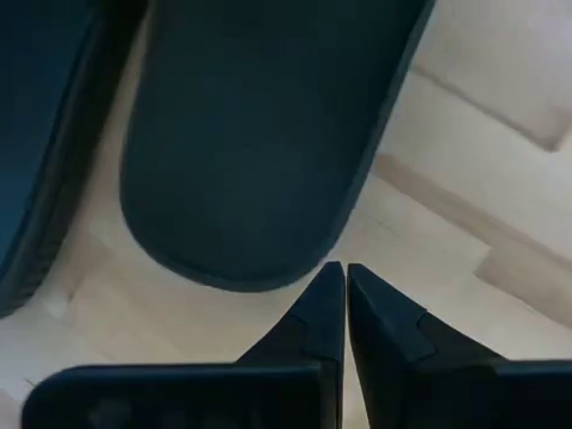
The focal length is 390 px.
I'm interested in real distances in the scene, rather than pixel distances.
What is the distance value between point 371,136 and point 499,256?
0.238 ft

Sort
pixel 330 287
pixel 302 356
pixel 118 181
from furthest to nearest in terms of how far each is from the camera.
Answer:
pixel 118 181, pixel 330 287, pixel 302 356

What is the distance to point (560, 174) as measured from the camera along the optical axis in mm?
145

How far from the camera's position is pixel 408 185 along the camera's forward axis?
15.7 cm

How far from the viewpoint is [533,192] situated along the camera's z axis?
0.147m

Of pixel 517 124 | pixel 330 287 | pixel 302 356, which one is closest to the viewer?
pixel 302 356

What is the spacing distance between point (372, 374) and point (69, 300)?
0.162 m

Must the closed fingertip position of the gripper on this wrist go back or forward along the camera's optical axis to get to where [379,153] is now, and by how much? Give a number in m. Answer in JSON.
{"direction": "forward", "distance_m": 0.050}

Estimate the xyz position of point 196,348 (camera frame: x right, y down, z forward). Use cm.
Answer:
(-4.0, 6.1, 17.9)

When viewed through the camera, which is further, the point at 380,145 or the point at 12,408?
the point at 12,408

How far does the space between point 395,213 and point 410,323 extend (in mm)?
95

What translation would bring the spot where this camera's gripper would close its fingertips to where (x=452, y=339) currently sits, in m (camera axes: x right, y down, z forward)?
(0.008, 0.002, -0.045)

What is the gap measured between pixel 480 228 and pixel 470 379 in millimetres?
126

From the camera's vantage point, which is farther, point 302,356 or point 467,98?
point 467,98

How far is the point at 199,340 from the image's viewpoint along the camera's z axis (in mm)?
178

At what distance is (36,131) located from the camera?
0.494 ft

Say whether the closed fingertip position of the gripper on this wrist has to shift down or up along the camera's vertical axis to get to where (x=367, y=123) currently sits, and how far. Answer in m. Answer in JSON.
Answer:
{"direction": "up", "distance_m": 0.056}

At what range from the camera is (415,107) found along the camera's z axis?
154mm

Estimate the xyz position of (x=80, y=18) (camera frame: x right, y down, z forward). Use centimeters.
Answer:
(-7.4, -7.1, 14.6)

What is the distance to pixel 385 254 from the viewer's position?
160mm

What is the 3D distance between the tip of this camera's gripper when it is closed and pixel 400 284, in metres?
0.061

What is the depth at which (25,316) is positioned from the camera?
0.635 feet

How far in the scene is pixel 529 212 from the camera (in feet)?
0.486

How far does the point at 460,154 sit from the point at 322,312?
0.110 m

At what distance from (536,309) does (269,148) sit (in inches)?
5.10

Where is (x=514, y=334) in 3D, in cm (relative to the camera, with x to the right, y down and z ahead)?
(9.5, 5.0, 15.2)

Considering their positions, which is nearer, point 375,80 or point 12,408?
point 375,80
